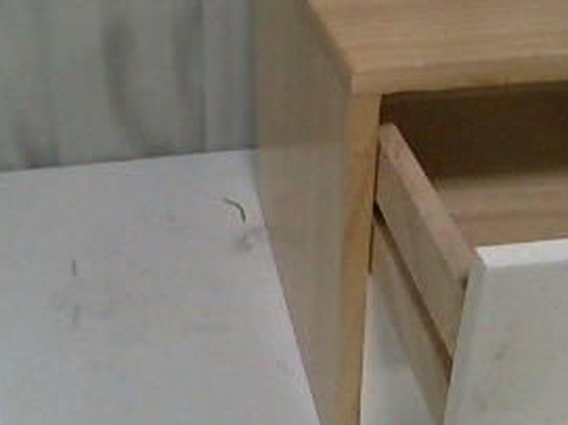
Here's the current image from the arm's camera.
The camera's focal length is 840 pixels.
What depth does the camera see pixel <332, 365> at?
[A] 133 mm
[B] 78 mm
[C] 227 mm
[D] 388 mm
D
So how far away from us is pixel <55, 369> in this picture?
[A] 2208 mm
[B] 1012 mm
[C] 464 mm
C
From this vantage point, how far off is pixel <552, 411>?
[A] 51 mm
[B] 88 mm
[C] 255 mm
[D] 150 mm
C
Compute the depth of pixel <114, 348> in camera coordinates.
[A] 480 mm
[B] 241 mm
A
